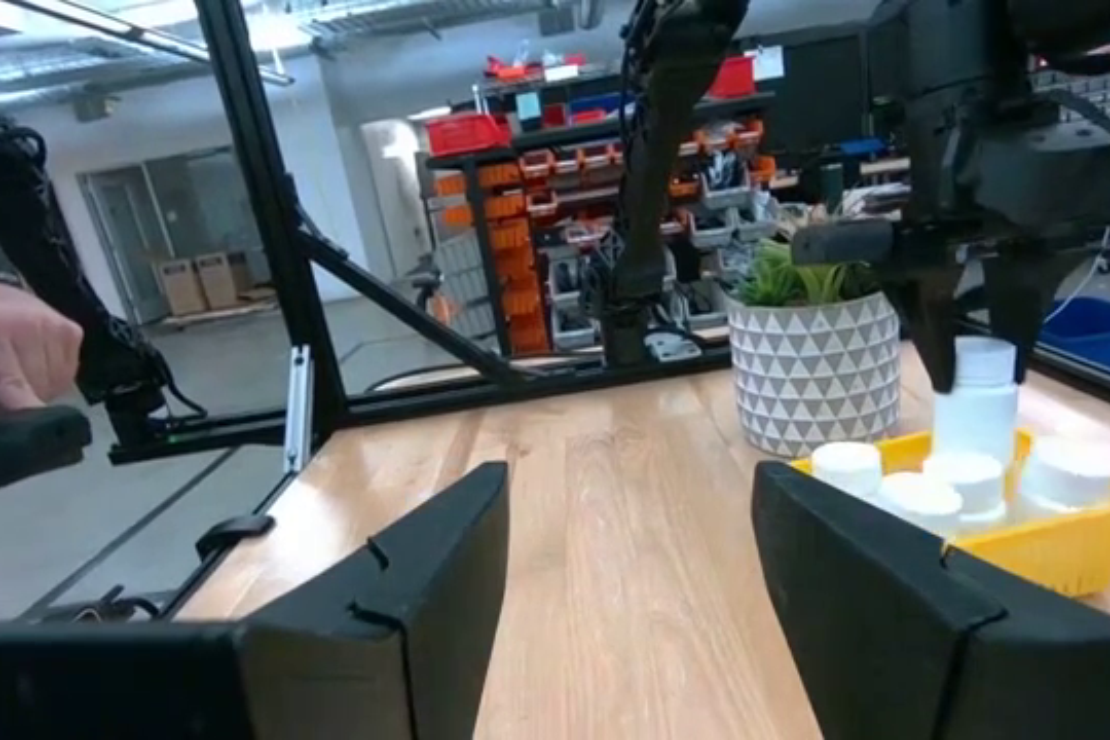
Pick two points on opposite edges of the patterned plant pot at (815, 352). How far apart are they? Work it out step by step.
Actual size ≈ 12.4 cm
Edges: (737, 380), (899, 373)
Size in the image = √((899 - 737)² + (380 - 373)²) = 162 px
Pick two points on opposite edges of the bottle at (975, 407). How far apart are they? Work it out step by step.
Actual size ≈ 6.3 cm
Edges: (972, 452), (982, 337)
Size in the image = √((982 - 972)² + (452 - 337)²) = 115 px
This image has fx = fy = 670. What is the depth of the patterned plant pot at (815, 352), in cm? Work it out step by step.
Depth = focal length · actual size / size in the image = 670 · 12.4 / 162 = 51.3 cm
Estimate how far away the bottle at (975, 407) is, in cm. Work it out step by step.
Depth = focal length · actual size / size in the image = 670 · 6.3 / 115 = 36.7 cm
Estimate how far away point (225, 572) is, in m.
0.509
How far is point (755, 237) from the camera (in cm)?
209.1
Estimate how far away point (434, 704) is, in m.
0.067
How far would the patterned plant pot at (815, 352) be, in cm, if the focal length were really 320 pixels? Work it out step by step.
Depth = focal length · actual size / size in the image = 320 · 12.4 / 162 = 24.5 cm
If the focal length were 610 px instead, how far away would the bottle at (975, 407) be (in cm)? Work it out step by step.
Depth = focal length · actual size / size in the image = 610 · 6.3 / 115 = 33.4 cm
